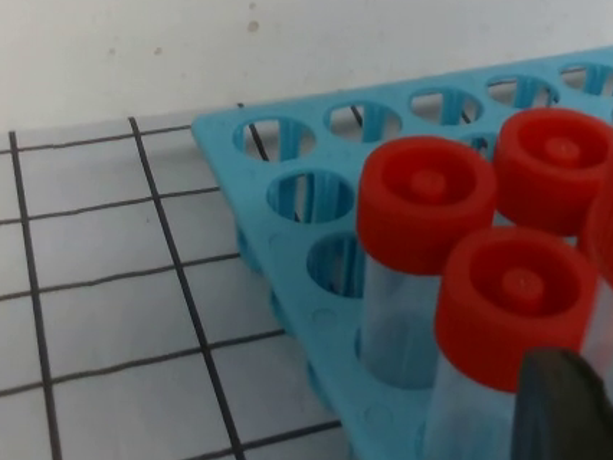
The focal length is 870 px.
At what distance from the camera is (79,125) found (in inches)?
16.85

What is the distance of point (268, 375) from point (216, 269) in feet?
0.200

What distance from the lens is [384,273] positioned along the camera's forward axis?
194 mm

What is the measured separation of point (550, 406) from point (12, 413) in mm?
237

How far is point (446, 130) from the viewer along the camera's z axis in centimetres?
30.9

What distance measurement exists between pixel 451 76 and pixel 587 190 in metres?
0.156

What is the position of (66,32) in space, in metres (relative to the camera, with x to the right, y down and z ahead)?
(-0.105, -0.087, 0.386)

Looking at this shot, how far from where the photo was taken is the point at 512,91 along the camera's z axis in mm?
351

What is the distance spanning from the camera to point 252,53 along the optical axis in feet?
1.354

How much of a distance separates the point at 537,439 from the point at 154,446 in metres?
0.209

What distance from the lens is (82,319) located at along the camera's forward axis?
0.329m

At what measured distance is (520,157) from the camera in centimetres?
19.7

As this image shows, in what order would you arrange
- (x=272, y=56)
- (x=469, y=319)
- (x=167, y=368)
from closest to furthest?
(x=469, y=319) < (x=167, y=368) < (x=272, y=56)

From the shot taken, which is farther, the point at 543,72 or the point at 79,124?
the point at 79,124

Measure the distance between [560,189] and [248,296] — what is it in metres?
0.173

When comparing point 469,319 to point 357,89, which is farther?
point 357,89

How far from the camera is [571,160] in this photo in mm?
201

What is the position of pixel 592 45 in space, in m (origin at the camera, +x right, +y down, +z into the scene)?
(0.153, -0.099, 0.462)

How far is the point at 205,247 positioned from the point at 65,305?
0.061 m

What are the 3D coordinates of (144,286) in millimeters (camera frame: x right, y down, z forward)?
(-63, 22, 345)

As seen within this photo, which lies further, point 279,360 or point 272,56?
point 272,56

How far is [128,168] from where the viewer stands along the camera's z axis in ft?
1.331

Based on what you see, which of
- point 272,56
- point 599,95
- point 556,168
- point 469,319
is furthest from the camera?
point 272,56
